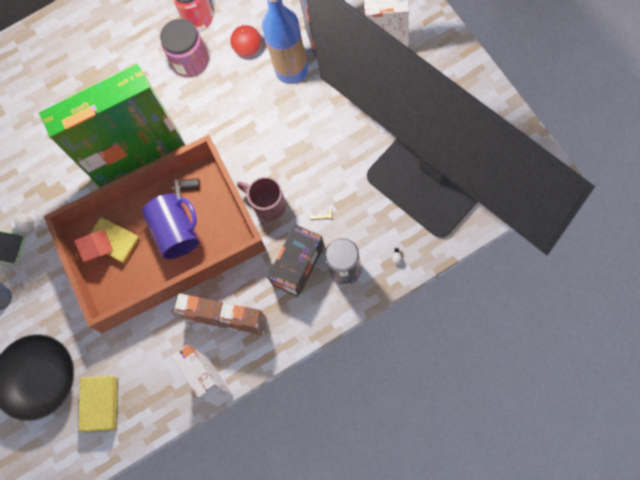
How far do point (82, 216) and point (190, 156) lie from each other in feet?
0.868

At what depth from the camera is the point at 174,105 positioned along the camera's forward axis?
1.780 meters

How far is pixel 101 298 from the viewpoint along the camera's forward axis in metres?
1.662

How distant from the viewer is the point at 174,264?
5.477ft

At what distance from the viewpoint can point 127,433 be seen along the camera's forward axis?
1.580 meters

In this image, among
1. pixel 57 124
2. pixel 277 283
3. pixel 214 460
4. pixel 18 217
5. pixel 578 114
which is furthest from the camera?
pixel 578 114

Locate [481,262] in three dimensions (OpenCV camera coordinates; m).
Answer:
(0.486, 0.068, 2.413)

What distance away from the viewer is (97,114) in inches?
57.00

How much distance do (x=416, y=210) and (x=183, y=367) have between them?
1.874 feet

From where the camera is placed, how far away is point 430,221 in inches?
64.61

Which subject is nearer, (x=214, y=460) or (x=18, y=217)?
(x=18, y=217)

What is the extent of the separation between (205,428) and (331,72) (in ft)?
4.006

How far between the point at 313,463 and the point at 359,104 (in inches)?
44.98

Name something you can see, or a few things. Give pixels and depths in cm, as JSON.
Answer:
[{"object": "sponge", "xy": [118, 240], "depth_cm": 167.0}]

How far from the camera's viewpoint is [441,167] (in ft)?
5.060

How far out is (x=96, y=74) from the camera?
71.64 inches

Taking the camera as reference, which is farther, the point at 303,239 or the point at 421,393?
the point at 421,393

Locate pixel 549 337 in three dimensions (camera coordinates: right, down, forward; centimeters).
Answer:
(66.8, 28.4, 233.2)
